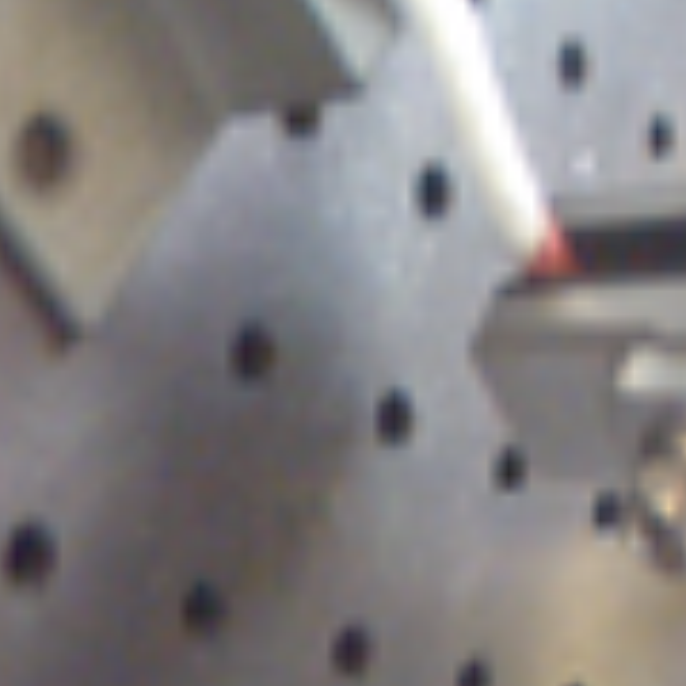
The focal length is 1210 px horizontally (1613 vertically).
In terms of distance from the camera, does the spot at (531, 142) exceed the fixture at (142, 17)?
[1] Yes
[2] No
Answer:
1
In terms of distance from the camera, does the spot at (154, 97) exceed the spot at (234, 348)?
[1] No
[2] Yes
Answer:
1
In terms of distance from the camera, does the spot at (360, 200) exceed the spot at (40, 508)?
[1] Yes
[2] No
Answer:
1
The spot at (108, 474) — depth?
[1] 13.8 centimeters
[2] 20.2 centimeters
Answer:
1
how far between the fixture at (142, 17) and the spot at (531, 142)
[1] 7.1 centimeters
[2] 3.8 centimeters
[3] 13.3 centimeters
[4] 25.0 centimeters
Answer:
1
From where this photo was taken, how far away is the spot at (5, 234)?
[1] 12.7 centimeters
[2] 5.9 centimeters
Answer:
1
